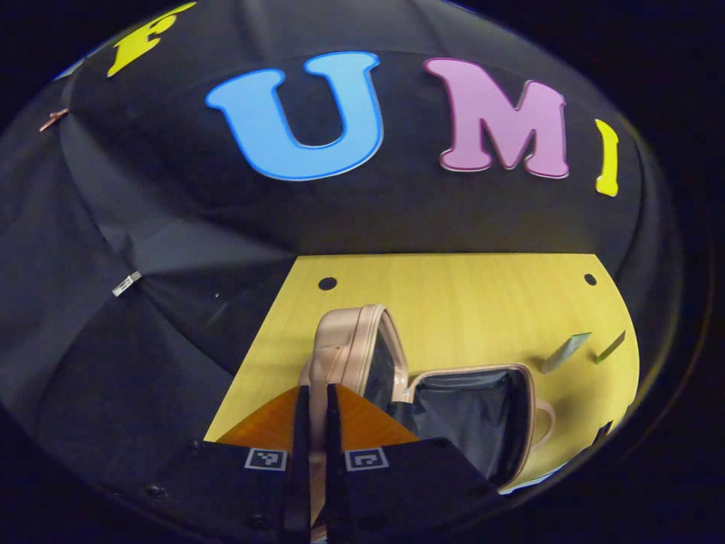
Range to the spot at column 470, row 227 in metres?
Around 0.584 meters.
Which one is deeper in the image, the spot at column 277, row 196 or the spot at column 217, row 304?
The spot at column 217, row 304 is further away.
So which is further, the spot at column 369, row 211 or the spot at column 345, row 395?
The spot at column 369, row 211 is the more distant one.
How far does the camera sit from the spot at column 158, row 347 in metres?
It's about 0.491 meters away.
